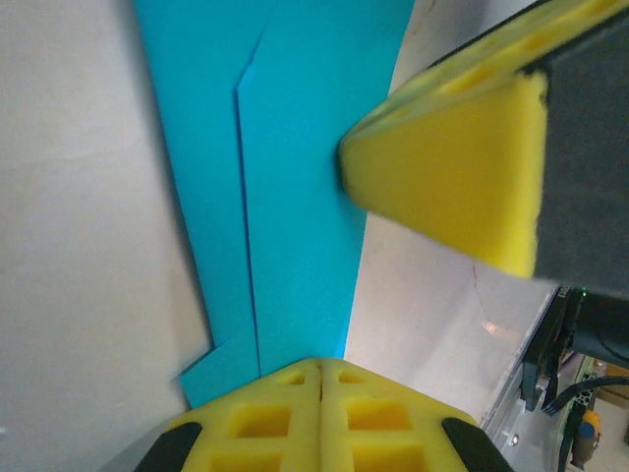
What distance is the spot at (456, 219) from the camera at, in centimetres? 6.8 cm
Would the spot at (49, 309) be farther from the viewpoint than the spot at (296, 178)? no
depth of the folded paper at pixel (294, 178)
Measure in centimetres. 7.4 cm
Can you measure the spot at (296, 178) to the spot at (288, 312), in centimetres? 2.8 cm
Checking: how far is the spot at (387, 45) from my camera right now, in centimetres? 8.7 cm
